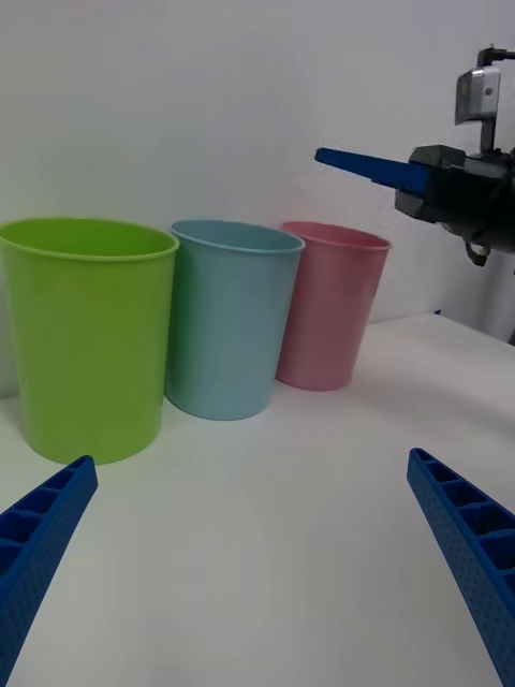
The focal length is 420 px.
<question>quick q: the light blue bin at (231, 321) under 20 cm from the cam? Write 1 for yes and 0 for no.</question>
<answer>0</answer>
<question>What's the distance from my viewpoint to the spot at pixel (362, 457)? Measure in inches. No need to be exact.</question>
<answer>roughly 19 in</answer>
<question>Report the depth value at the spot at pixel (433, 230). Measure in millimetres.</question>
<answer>roughly 932 mm</answer>
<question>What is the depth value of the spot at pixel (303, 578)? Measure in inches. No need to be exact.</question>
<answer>roughly 13 in</answer>
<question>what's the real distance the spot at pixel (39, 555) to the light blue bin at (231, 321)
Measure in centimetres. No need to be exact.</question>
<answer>roughly 36 cm</answer>
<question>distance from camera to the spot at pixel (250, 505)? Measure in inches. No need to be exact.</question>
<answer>roughly 16 in</answer>
